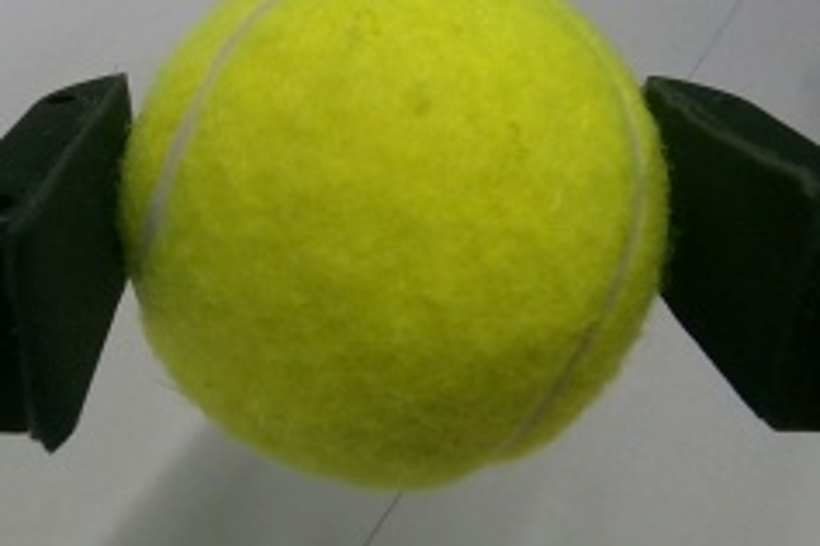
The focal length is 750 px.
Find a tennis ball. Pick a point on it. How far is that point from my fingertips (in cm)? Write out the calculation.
Where the fingertips would meet: at (369, 161), depth: about 10.8 cm
Tennis ball: at (392, 184), depth: about 7.1 cm
Forward = object depth - fingertip depth = 7.1 - 10.8 = -3.7 cm
Right of the fingertips: about 0.1 cm
Down from the fingertips: about 0.4 cm
Straight-line distance = sqrt(forward^2 + right^2 + down^2) = sqrt((-3.7)^2 + 0.1^2 + 0.4^2) = 3.7 cm
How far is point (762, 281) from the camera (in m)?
0.082
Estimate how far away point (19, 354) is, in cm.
7.6
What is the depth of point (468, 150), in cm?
7.1
